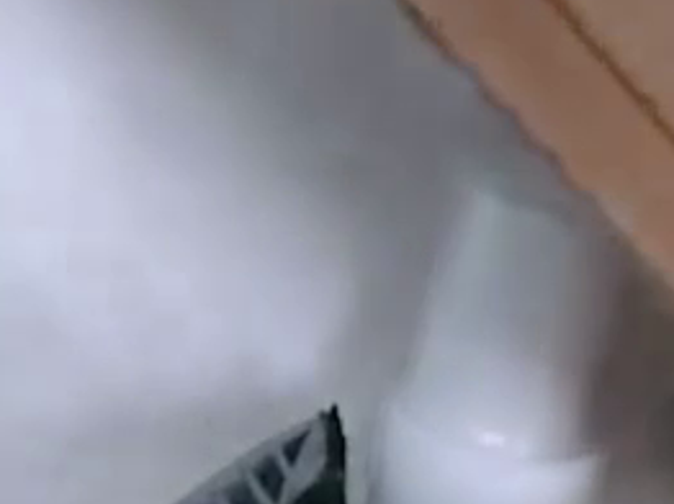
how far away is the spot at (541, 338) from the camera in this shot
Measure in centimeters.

11.4

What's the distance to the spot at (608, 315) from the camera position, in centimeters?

11.7

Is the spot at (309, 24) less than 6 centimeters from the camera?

no

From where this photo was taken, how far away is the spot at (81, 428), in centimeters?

13.9

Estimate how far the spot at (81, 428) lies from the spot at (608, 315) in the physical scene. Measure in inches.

2.5

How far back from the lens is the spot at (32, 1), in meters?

0.130

